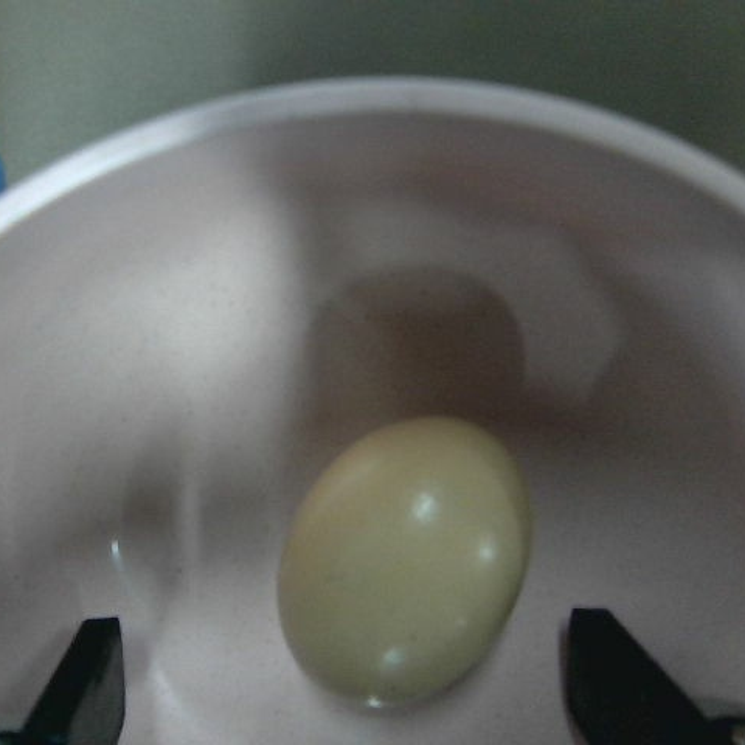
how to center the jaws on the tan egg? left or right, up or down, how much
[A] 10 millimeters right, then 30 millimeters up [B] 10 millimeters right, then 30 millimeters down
A

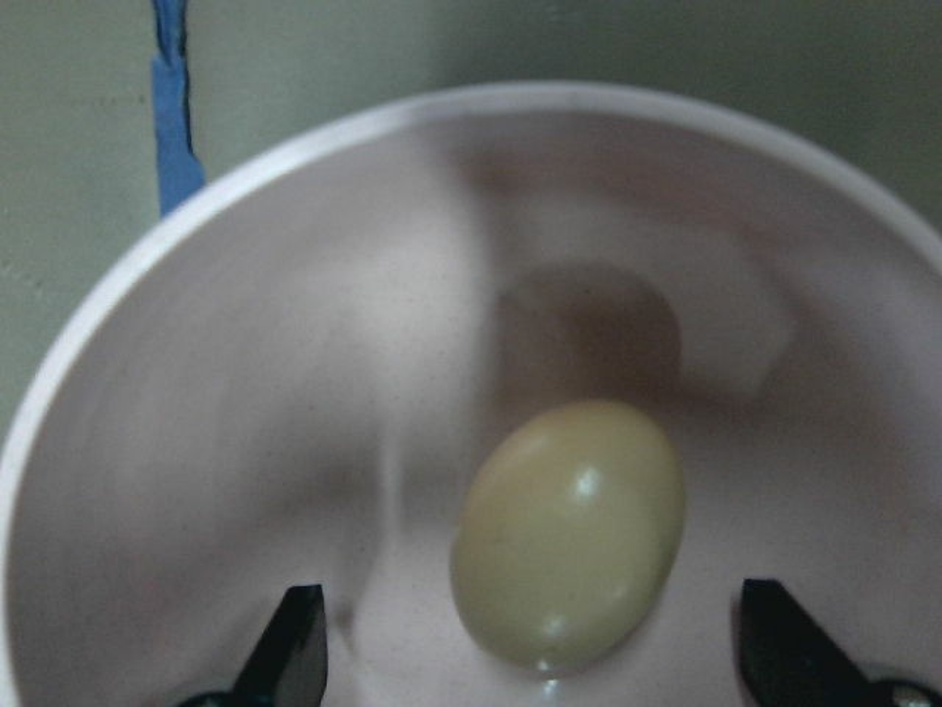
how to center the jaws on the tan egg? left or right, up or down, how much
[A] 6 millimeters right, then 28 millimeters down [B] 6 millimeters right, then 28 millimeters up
B

